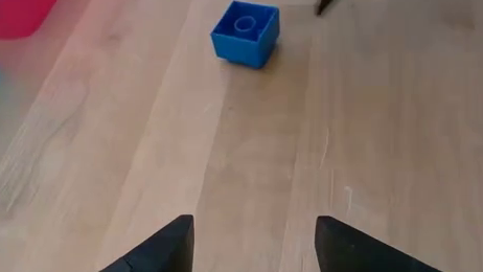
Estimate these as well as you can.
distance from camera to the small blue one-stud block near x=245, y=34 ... 8.0 inches
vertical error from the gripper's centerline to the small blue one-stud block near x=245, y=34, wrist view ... up 2.6 inches
